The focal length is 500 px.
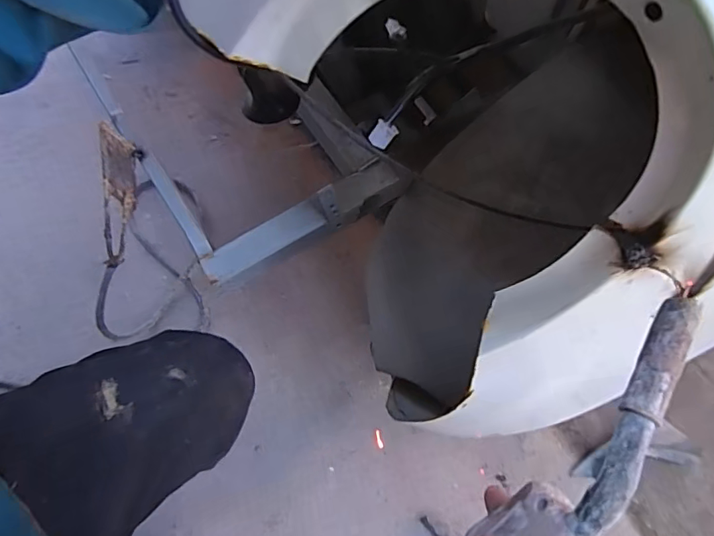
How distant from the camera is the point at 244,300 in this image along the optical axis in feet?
3.276

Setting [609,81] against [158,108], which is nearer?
[609,81]

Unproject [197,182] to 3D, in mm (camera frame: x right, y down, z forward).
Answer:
(-369, -197, 1151)

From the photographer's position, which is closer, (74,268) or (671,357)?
(671,357)

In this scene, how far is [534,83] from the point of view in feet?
1.783

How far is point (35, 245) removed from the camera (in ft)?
3.302

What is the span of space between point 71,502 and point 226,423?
17.7 centimetres

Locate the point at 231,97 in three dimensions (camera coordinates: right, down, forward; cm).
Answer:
(-31.7, -42.9, 125.4)

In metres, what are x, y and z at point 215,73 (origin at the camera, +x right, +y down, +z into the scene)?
(-0.362, -0.494, 1.269)

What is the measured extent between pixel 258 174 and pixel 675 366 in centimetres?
106.1

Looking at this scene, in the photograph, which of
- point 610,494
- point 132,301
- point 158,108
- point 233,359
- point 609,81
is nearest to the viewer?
point 610,494

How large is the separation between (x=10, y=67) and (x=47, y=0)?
0.062 metres

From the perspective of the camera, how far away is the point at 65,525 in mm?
477

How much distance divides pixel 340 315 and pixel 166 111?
673 mm

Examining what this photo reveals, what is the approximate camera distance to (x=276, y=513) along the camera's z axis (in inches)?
32.95

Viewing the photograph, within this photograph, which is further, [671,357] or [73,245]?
[73,245]

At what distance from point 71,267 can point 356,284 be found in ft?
1.888

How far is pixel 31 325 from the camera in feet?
2.989

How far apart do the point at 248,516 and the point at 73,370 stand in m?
0.404

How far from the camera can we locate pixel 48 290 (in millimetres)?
956

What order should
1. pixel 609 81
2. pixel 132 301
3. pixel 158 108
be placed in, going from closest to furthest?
pixel 609 81 < pixel 132 301 < pixel 158 108

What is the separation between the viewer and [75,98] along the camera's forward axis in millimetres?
1214

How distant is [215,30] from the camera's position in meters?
0.324
